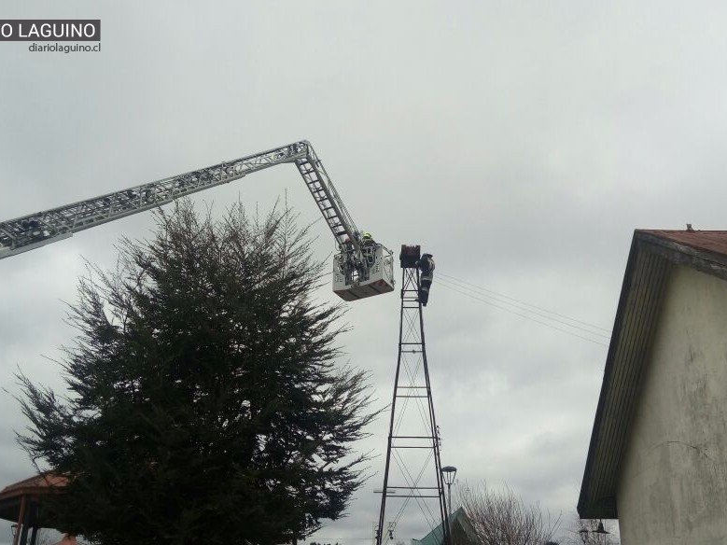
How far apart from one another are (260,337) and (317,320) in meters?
1.82

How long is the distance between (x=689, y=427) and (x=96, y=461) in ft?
37.1

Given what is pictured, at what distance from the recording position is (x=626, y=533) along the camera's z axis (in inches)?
598

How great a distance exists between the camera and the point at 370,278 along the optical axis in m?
28.1

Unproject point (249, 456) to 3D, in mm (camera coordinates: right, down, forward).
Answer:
(-2520, 4076, 15712)

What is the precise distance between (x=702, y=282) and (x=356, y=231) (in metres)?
20.8

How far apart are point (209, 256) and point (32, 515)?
10.1 m

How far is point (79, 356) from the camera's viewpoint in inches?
637

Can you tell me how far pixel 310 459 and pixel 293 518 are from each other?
5.21 ft

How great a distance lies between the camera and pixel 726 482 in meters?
11.2

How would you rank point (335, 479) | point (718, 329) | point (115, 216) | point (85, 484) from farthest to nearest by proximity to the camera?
point (115, 216)
point (335, 479)
point (85, 484)
point (718, 329)

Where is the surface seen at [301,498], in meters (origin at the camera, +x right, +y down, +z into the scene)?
(-1.35, 4.95, 15.53)

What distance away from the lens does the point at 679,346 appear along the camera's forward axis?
12.9 m

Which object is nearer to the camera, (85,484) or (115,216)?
(85,484)

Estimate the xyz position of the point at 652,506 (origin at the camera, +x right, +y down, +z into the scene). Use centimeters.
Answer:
(573, 463, 1395)

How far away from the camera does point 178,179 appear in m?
27.2

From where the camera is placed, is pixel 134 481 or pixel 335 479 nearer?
pixel 134 481

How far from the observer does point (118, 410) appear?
47.6 feet

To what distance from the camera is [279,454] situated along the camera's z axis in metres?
16.2

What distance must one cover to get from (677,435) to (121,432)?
1101cm

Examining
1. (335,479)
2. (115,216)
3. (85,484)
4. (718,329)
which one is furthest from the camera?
(115,216)

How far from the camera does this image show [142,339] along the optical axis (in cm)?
1551

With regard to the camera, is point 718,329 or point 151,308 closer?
point 718,329
